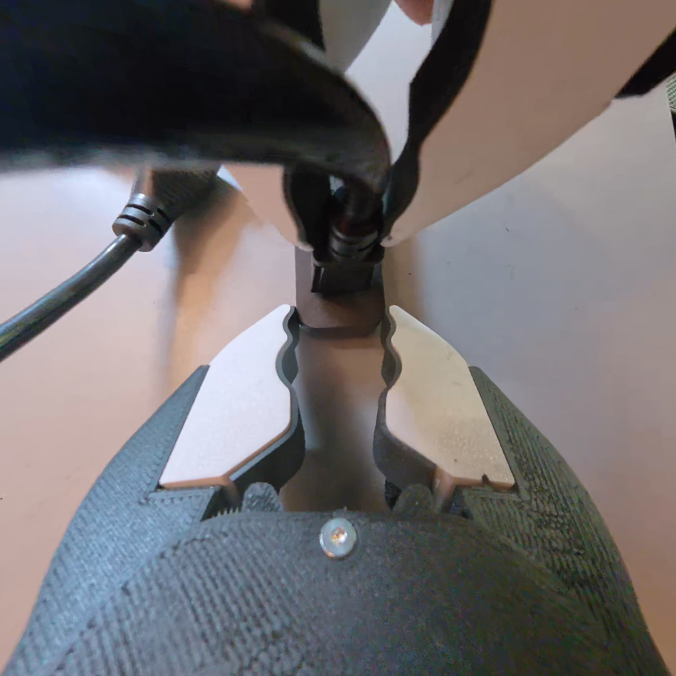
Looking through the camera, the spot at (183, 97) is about 29 mm away.
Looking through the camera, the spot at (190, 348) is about 144 mm away.
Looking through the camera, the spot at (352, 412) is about 142 mm away.
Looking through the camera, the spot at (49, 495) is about 129 mm away.
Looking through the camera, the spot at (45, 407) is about 136 mm away.
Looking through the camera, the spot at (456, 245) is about 162 mm away.
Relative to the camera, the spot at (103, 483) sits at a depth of 62 mm.
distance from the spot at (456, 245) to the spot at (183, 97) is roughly 157 mm
